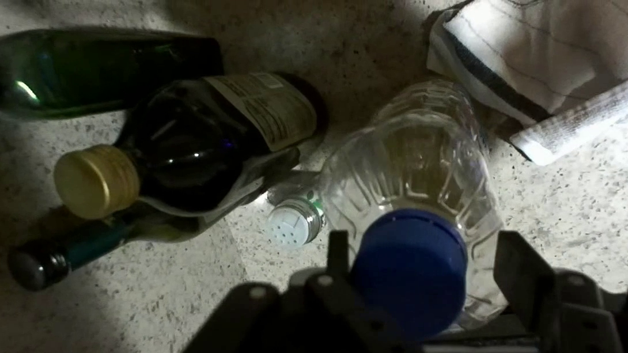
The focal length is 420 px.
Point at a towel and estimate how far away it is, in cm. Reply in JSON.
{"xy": [575, 64], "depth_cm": 30.3}
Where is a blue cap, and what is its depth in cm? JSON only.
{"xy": [408, 269], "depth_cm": 13.9}
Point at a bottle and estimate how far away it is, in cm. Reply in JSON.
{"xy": [50, 72], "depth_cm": 27.0}
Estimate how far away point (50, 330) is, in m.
0.302
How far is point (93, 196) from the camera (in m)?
0.206
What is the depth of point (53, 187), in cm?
32.0
